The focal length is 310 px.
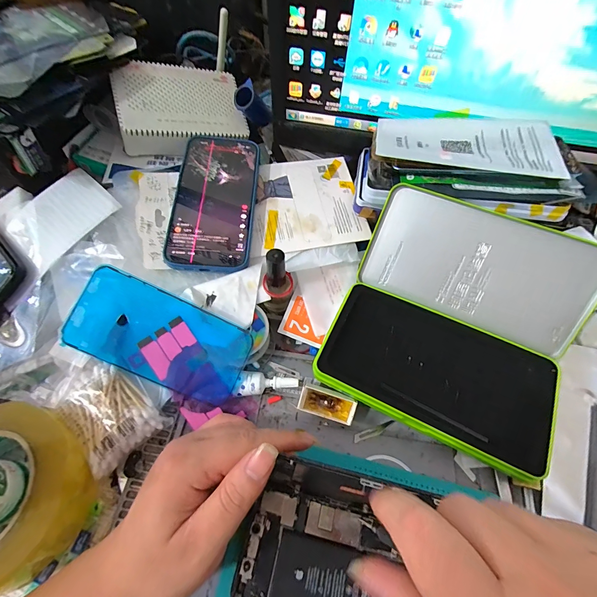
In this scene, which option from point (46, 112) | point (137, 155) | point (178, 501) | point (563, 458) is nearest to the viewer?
point (178, 501)

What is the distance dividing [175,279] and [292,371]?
0.142m

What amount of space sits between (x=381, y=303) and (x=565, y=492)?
205 mm

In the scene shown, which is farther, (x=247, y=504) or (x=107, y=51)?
(x=107, y=51)

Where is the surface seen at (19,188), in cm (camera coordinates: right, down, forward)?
(-28.7, -11.3, 31.7)

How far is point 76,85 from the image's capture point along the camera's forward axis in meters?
0.299

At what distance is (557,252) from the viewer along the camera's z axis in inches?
10.37

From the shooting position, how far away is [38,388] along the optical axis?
254 mm

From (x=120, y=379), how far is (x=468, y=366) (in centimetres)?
29.9

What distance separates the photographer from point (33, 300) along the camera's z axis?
28.8cm

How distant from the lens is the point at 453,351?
279 mm

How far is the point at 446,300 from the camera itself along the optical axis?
296 millimetres

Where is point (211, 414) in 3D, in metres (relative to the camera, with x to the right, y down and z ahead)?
(-0.073, 0.098, 0.260)

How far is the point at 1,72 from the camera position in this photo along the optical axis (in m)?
0.290

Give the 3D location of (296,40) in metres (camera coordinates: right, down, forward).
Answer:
(-0.002, -0.245, 0.293)

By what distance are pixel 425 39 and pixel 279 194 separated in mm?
189

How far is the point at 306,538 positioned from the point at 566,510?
0.201 metres

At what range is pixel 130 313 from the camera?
0.272 meters

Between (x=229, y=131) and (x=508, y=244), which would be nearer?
(x=508, y=244)

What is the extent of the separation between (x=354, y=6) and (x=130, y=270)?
0.303 meters

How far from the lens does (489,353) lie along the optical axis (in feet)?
0.908

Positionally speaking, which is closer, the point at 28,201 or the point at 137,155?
the point at 28,201

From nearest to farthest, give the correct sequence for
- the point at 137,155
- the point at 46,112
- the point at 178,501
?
the point at 178,501 < the point at 46,112 < the point at 137,155
